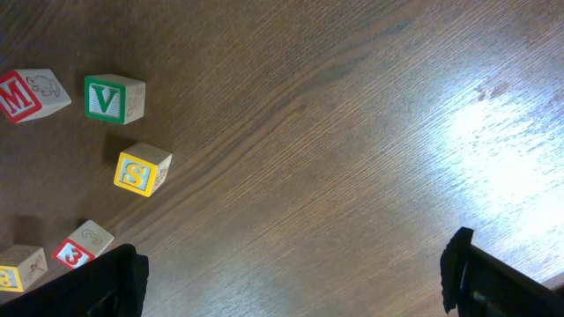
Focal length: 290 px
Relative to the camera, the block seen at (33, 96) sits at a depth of 21 centimetres.
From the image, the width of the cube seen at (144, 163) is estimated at 4 centimetres.
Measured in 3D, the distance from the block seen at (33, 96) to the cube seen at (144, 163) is 9 centimetres.
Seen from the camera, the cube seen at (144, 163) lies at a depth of 22 centimetres.
